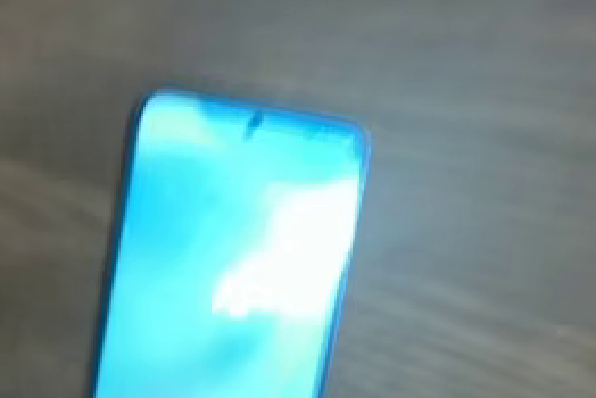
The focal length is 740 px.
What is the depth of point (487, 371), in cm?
26.7
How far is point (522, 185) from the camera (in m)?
0.26
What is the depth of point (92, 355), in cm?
24.9
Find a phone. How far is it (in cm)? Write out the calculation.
Location: (219, 333)
Edges: (99, 323), (328, 362)
Span in pixels = √((328 − 99)² + (362 − 323)²) = 232 px
Actual span ≈ 7.7 cm
Depth = focal length × actual span ÷ span in pixels = 740 × 7.7 ÷ 232 = 24.6 cm
